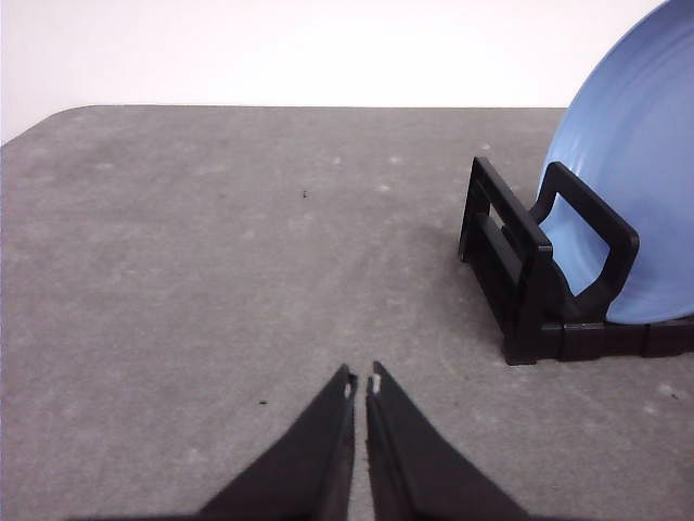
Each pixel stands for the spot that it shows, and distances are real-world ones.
For the log: distance between point (651, 189) and point (274, 267)? 25.8 centimetres
When you look at this photo, can you tell me which of the two, point (651, 189) or point (274, 267), is positioned farther away from the camera that took it? point (274, 267)
Between point (300, 419) and point (446, 165), how far is it? 46.8 centimetres
Now find how far point (216, 430) is from point (428, 200). 29.1 centimetres
From the camera's point of view, which is nearer: point (300, 419) or point (428, 200)? point (300, 419)
Nearer to camera: point (446, 165), or point (476, 183)? point (476, 183)
